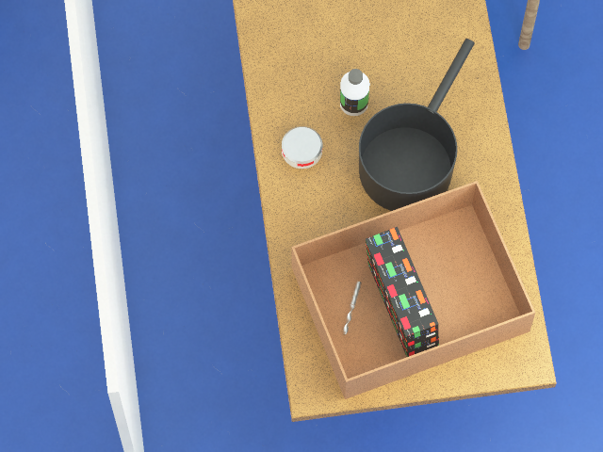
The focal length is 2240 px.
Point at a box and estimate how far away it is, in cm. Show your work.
Position in the image: (402, 292)
Edges: (378, 234), (426, 350)
Size in the image = √((426 - 378)² + (350 - 234)²) = 126 px
Real size ≈ 25.4 cm
Distance from the camera = focal length × real size / size in the image = 2240 × 25.4 / 126 = 451.6 cm
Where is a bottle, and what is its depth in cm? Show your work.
Position in the image: (354, 92)
Edges: (340, 92), (368, 92)
Size in the image = 368 - 340 = 28 px
Real size ≈ 5.8 cm
Distance from the camera = focal length × real size / size in the image = 2240 × 5.8 / 28 = 464.0 cm
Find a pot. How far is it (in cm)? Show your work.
Position in the image: (410, 148)
Edges: (373, 116), (452, 128)
Size in the image = √((452 - 373)² + (128 - 116)²) = 80 px
Real size ≈ 16.1 cm
Distance from the camera = focal length × real size / size in the image = 2240 × 16.1 / 80 = 450.8 cm
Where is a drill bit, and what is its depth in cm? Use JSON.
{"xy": [351, 306], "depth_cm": 452.0}
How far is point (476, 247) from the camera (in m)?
4.574
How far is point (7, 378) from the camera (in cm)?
513.5
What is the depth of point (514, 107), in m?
5.380
